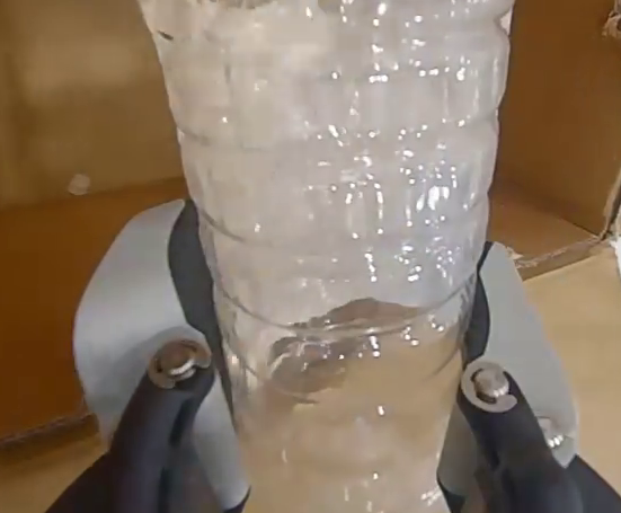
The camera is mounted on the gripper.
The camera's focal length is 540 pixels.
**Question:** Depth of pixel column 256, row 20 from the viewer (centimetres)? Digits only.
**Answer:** 7.7

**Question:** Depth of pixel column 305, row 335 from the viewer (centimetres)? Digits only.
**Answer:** 10.1

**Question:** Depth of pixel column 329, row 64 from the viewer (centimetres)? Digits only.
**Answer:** 7.9

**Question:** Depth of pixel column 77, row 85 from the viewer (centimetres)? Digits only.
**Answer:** 25.6

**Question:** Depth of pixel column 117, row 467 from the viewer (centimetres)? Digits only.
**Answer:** 7.4

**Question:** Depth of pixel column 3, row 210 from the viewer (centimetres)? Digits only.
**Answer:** 25.6

